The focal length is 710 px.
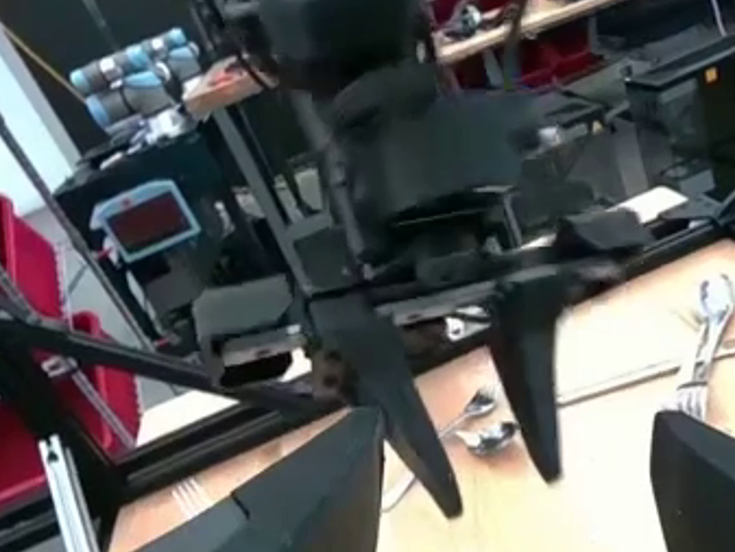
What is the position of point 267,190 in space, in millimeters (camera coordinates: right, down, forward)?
(-384, -332, 2874)

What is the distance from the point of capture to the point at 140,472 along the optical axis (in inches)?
30.41

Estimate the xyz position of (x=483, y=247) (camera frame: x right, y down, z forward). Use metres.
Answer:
(0.047, -0.011, 0.280)

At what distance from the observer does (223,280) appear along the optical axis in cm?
302.8

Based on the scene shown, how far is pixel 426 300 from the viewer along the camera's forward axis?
0.921 feet

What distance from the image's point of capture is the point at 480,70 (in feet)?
10.738

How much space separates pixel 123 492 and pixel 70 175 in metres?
2.272

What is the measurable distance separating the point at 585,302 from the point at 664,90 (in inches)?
75.47

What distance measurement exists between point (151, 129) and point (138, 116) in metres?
0.077

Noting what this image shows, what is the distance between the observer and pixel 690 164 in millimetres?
2490

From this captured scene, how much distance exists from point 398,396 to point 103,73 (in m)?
2.636

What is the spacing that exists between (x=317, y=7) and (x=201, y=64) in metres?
3.475

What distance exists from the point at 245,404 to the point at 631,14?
122.69 inches

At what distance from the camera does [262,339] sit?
0.875 ft

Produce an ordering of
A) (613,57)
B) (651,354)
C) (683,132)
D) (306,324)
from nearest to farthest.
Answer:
(306,324), (651,354), (683,132), (613,57)

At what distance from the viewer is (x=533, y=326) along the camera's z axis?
0.275 metres

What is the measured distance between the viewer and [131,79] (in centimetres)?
264.6

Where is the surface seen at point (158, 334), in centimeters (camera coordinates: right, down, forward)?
(-85.6, 24.9, 304.4)

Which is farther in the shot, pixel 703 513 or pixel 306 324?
pixel 306 324

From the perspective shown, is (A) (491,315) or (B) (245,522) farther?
(A) (491,315)

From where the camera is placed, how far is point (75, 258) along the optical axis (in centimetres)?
250.2

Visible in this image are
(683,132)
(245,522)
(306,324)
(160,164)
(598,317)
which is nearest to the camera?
(245,522)

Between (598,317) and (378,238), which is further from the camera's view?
(598,317)
